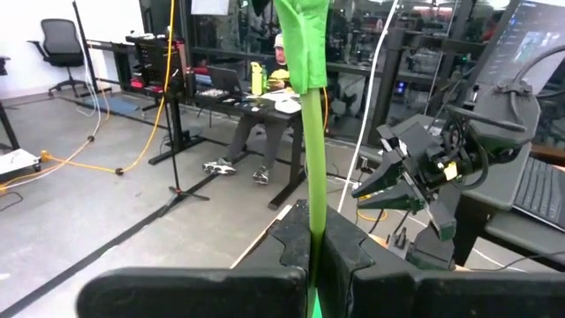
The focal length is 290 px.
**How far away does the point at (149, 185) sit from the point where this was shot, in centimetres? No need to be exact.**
238 cm

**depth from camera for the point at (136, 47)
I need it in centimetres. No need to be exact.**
217 cm

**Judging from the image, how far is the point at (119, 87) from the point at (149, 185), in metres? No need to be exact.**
2.79 m

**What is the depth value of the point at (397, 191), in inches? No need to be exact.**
15 in

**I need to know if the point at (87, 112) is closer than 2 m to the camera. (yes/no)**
No

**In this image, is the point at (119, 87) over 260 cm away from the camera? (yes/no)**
Yes

